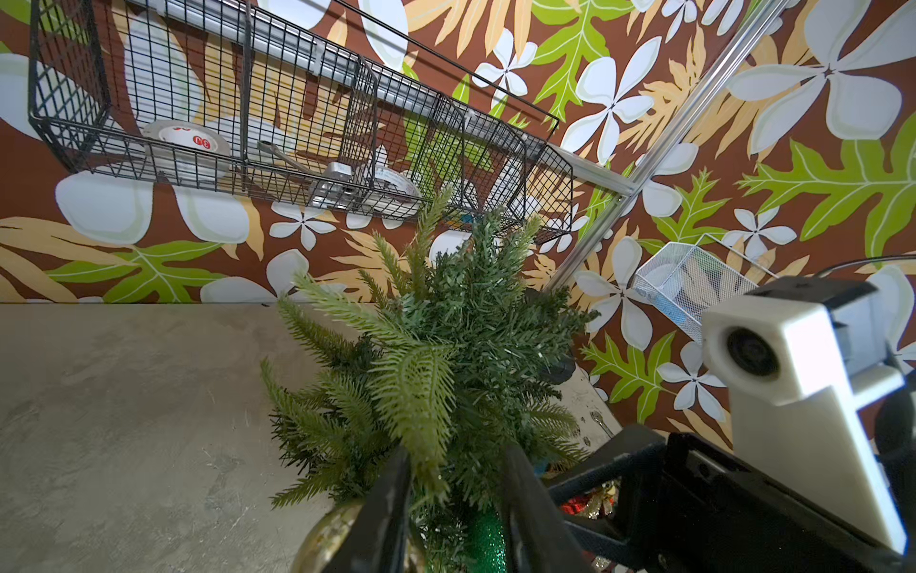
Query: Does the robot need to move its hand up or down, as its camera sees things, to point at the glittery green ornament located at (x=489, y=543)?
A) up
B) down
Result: B
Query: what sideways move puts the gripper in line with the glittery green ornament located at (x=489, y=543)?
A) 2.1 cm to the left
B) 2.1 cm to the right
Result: B
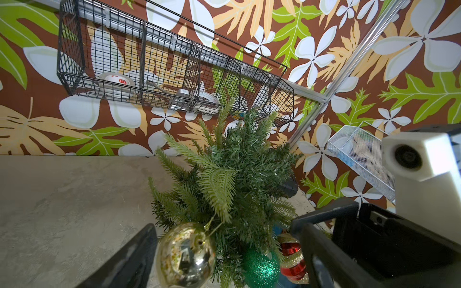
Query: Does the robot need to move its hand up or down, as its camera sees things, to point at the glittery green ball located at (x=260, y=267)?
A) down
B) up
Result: A
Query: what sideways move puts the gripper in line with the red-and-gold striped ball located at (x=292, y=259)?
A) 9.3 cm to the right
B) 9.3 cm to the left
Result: A
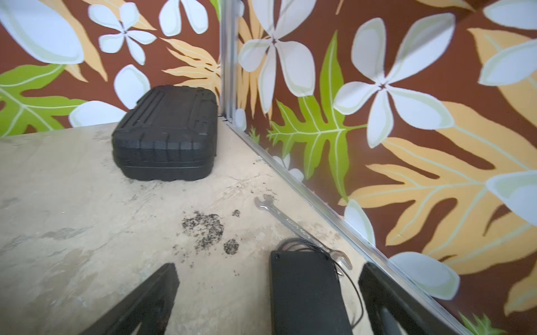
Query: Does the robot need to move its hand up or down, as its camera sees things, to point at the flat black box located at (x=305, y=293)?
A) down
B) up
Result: A
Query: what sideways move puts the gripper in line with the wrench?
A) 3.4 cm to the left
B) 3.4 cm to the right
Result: B
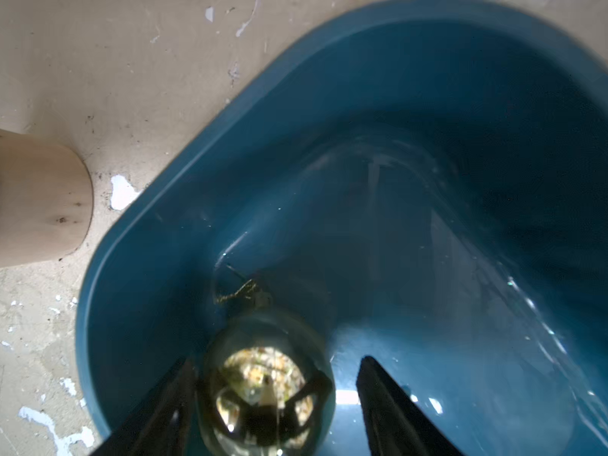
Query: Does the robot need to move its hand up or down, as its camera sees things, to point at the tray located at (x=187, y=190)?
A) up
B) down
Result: A
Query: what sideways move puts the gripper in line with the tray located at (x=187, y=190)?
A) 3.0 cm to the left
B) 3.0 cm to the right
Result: A
